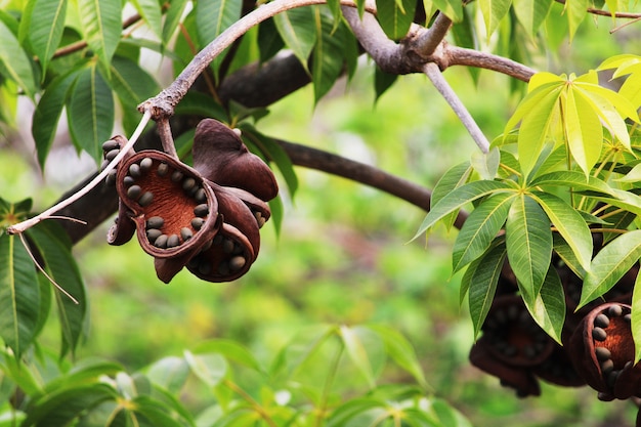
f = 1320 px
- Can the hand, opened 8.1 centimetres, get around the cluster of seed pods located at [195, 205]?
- No
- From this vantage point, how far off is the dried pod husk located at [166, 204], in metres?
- 0.872 metres
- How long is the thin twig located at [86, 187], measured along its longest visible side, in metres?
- 0.114 metres
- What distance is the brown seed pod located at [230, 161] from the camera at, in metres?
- 0.913 metres
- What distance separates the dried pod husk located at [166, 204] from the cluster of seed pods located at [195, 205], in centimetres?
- 1.9 centimetres
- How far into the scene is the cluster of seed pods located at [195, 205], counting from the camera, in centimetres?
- 87.1 centimetres
